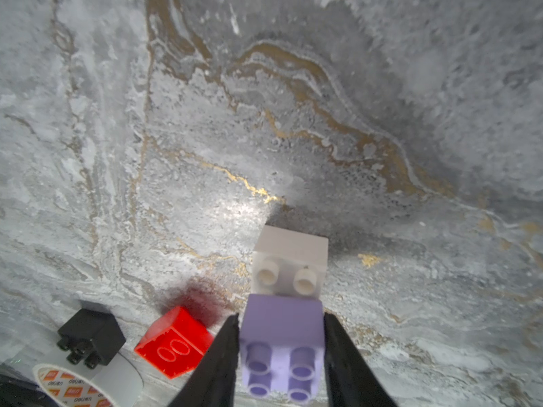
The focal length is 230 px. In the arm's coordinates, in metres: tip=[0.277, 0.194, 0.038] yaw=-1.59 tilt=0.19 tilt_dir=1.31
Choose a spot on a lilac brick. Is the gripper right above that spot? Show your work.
Lilac brick: pixel (281, 346)
Spot straight below the gripper: (285, 328)
Gap right in the image ≈ 0.001 m
Gap up in the image ≈ 0.009 m (as if seen from straight overhead; perspective puts the point's pixel below the landing spot)
Image right, in the arm's axes = (cos(yaw), sin(yaw)) = (cos(-1.59), sin(-1.59)) = (-0.019, -1.000)
Image up, in the arm's axes = (-sin(yaw), cos(yaw)) = (1.000, -0.019)
Move = gap right × image right + gap up × image up = 0.001 × (-0.019, -1.000) + 0.009 × (1.000, -0.019) = (0.009, -0.001) m
New position = tip + move = (0.277, 0.194) + (0.009, -0.001) = (0.286, 0.193) m
Length of the move = √(0.009² + (-0.001)²) = 0.009 m
Lined up (within 0.02 m)? 0.009 < 0.02, so yes
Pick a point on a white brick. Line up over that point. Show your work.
White brick: pixel (289, 257)
Spot straight below the gripper: (285, 328)
Gap right in the image ≈ 0.000 m
Gap up in the image ≈ 0.026 m
Image right, in the arm's axes = (cos(yaw), sin(yaw)) = (cos(-1.59), sin(-1.59)) = (-0.019, -1.000)
Image up, in the arm's axes = (-sin(yaw), cos(yaw)) = (1.000, -0.019)
Move = gap right × image right + gap up × image up = 0.000 × (-0.019, -1.000) + 0.026 × (1.000, -0.019) = (0.026, 0.000) m
New position = tip + move = (0.277, 0.194) + (0.026, 0.000) = (0.303, 0.194) m
Length of the move = √(0.026² + 0.000²) = 0.026 m
Lined up before the move (within 0.02 m)? 0.026 ≥ 0.02, so no
